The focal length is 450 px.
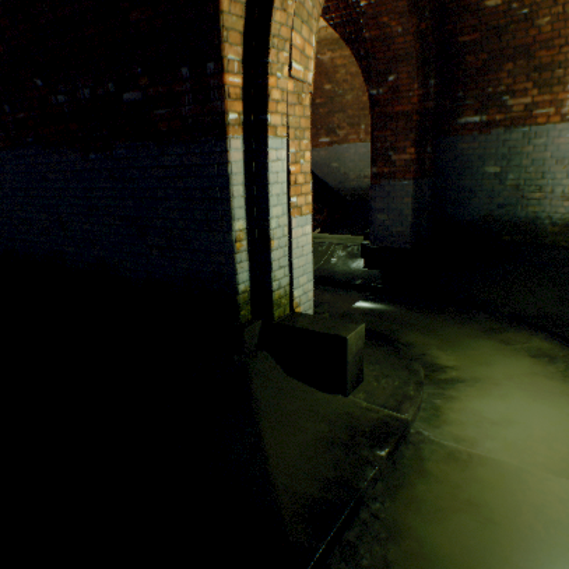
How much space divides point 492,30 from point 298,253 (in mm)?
4745

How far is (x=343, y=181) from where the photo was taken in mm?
13848

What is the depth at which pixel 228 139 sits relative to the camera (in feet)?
11.5

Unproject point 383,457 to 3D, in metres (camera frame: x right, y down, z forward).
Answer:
(0.67, 1.19, 3.08)

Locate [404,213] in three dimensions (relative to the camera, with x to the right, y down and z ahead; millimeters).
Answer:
(1900, -1130, 7303)

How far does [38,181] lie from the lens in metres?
5.10

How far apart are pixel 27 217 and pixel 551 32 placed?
23.1 feet

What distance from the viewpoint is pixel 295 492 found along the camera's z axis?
2731 mm

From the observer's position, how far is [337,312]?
628 cm

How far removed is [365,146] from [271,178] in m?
10.3

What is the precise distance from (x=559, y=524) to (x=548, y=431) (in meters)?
1.01

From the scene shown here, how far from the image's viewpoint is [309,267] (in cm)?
435

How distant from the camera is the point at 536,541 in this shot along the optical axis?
2540 millimetres

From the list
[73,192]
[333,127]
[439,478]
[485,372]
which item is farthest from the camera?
[333,127]

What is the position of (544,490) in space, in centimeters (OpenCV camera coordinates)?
(166, 132, 292)

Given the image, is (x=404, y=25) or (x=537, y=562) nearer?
(x=537, y=562)

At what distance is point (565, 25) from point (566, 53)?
1.06 feet

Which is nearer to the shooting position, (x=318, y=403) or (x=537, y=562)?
(x=537, y=562)

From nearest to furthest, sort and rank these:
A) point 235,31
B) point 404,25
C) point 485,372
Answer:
1. point 235,31
2. point 485,372
3. point 404,25

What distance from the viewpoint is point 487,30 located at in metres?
6.40

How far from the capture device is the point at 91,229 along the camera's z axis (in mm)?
4798

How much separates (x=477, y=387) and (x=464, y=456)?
3.56 ft

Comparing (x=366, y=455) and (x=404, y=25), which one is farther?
(x=404, y=25)
